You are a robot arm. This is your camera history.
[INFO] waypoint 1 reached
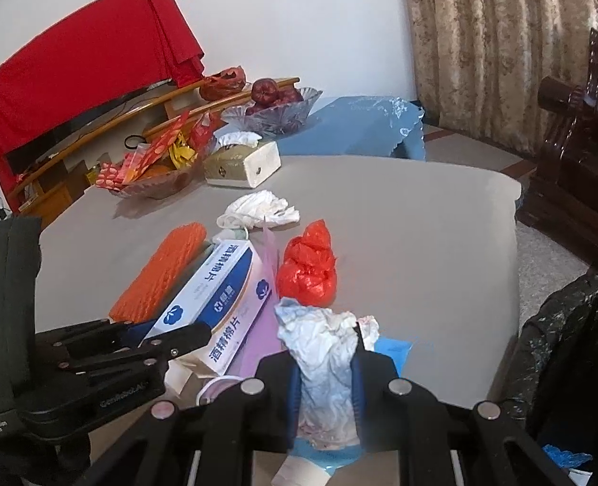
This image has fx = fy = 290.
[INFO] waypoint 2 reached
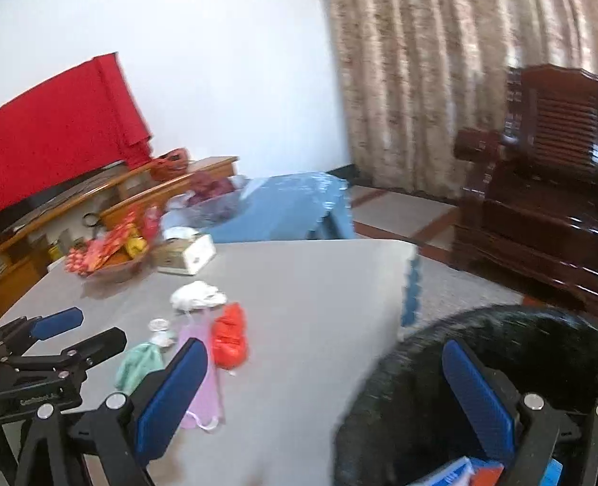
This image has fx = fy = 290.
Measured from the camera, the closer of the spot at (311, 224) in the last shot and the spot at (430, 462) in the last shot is the spot at (430, 462) in the last shot.
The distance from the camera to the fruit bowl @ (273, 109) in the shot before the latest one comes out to 2 feet.
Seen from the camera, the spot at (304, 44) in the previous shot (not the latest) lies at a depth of 5 feet.
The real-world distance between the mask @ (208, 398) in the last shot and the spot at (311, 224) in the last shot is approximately 2 feet.
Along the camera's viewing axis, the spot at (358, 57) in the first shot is 6 feet out.
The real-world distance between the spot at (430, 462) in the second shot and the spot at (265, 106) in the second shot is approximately 7 feet.
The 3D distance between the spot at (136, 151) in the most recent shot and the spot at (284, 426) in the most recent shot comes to 5 feet.
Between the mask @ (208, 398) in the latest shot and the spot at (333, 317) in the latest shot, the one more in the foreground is the mask @ (208, 398) in the latest shot.
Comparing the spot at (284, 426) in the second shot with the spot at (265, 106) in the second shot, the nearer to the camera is the spot at (284, 426) in the second shot.
